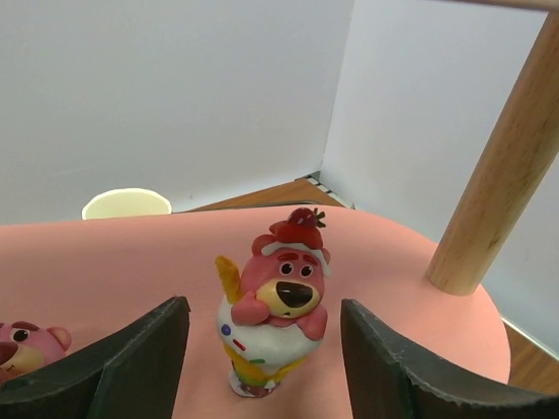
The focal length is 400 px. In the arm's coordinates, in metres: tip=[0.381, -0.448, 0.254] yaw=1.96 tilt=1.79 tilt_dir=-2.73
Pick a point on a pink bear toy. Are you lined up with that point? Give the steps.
Pink bear toy: at (271, 319)
Going straight down, the gripper lands at: (264, 311)
Offset right in the image ~ 0.002 m
Offset up in the image ~ -0.016 m
Image right, in the arm's axes = (cos(yaw), sin(yaw)) = (cos(1.96), sin(1.96)) = (-0.379, 0.925)
Image up, in the arm's axes = (-sin(yaw), cos(yaw)) = (-0.925, -0.379)
Move = offset right * image right + offset up * image up = 0.002 * (-0.379, 0.925) + (-0.016) * (-0.925, -0.379) = (0.014, 0.008) m
New position = tip + move = (0.381, -0.448) + (0.014, 0.008) = (0.395, -0.440) m
Distance to move = sqrt(0.014**2 + 0.008**2) = 0.016 m
Lined up (within 0.02 m)? 0.016 < 0.02, so yes
